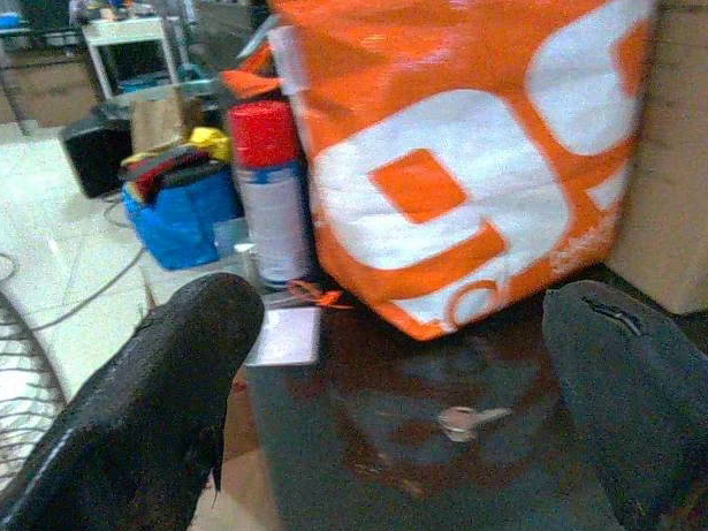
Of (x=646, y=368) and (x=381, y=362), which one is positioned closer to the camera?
(x=646, y=368)

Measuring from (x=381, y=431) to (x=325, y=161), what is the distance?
22.3 cm

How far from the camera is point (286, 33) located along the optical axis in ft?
1.161

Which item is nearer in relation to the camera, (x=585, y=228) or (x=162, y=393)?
(x=162, y=393)

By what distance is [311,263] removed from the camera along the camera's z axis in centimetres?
53.6

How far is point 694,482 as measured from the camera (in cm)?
5.9

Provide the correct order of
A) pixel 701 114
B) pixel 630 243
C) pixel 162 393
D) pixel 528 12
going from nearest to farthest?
pixel 162 393
pixel 528 12
pixel 701 114
pixel 630 243

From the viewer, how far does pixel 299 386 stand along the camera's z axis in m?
0.414

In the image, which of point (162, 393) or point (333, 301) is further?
point (333, 301)

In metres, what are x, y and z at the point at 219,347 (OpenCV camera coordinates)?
(-0.024, 0.015, 0.083)

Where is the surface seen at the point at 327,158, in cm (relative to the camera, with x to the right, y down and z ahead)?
(-2.1, -8.8, 38.6)

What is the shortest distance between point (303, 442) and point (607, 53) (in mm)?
384

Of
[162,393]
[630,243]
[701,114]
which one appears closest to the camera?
[162,393]

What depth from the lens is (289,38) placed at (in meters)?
0.355

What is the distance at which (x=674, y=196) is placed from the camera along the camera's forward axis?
425mm

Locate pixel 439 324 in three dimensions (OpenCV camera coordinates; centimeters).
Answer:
(7.9, 5.5, 43.0)

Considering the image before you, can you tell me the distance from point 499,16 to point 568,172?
0.148 meters

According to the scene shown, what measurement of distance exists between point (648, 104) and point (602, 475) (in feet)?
1.517

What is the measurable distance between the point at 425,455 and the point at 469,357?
4.25 inches

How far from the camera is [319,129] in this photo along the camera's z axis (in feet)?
1.258

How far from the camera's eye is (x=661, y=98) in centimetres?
41.6

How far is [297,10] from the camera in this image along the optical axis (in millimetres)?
340

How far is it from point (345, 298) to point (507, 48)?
0.922 feet
